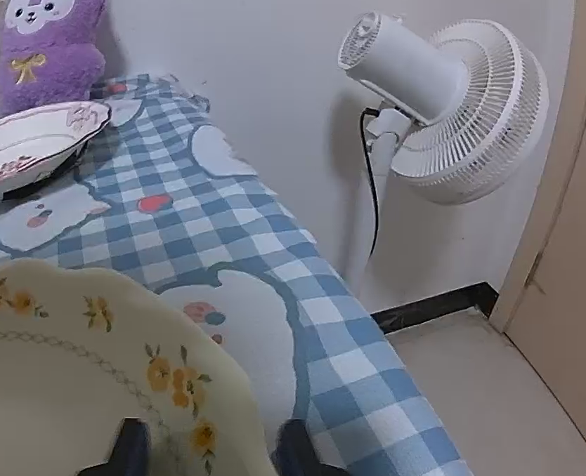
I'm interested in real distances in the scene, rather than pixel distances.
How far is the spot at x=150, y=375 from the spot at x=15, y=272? 0.075 m.
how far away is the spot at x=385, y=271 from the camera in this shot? 1.010 m.
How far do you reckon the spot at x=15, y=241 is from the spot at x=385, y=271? 0.880 m.
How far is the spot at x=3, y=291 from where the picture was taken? 0.142 m.
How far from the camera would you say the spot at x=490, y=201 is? 1.026 m.
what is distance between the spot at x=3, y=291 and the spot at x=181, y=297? 0.078 m.
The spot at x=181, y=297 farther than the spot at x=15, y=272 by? 0.042 m.
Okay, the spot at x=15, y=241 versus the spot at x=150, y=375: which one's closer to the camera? The spot at x=150, y=375.
